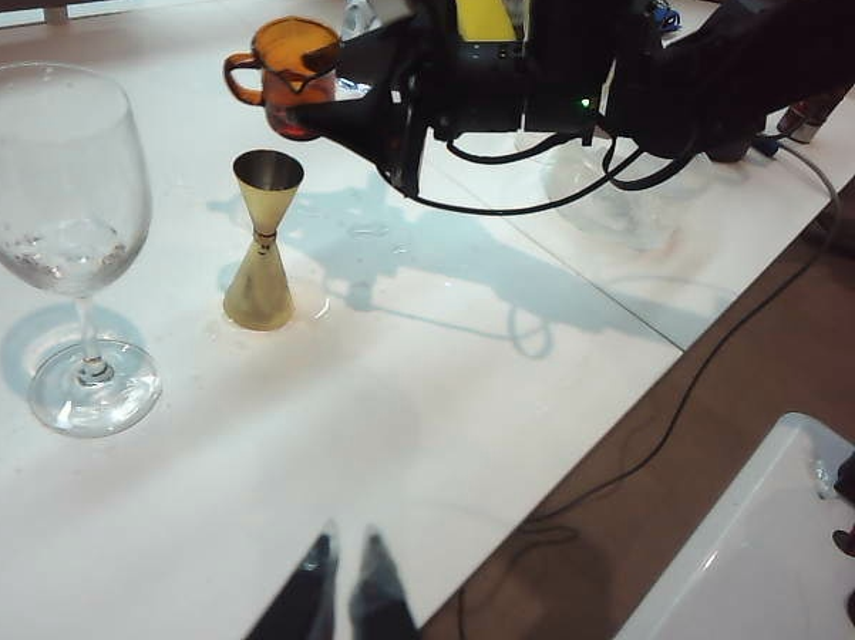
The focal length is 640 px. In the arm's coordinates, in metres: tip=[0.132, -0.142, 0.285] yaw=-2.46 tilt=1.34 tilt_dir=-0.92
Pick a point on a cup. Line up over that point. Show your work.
Cup: at (288, 73)
Where the gripper would land: below the picture
Offset right in the picture ≈ -0.062 m
Offset up in the picture ≈ 0.367 m
Picture right, in the arm's axes = (cos(yaw), sin(yaw)) = (cos(-2.46), sin(-2.46)) = (-0.777, -0.630)
Picture up, in the arm's axes = (-sin(yaw), cos(yaw)) = (0.630, -0.777)
Move = offset right × picture right + offset up × picture up = -0.062 × (-0.777, -0.630) + 0.367 × (0.630, -0.777) = (0.279, -0.246) m
New position = tip + move = (0.132, -0.142) + (0.279, -0.246) = (0.411, -0.388) m
Distance to move = √(0.279² + (-0.246)²) = 0.372 m
Already lined up (within 0.02 m)? 0.372 ≥ 0.02, so no
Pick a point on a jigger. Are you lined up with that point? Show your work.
Jigger: at (265, 249)
Where the gripper would land: below the picture
Offset right in the picture ≈ -0.064 m
Offset up in the picture ≈ 0.302 m
Picture right, in the arm's axes = (cos(yaw), sin(yaw)) = (cos(-2.46), sin(-2.46)) = (-0.777, -0.630)
Picture up, in the arm's axes = (-sin(yaw), cos(yaw)) = (0.630, -0.777)
Move = offset right × picture right + offset up × picture up = -0.064 × (-0.777, -0.630) + 0.302 × (0.630, -0.777) = (0.240, -0.194) m
New position = tip + move = (0.132, -0.142) + (0.240, -0.194) = (0.372, -0.336) m
Distance to move = √(0.240² + (-0.194)²) = 0.309 m
Lined up (within 0.02 m)? 0.309 ≥ 0.02, so no
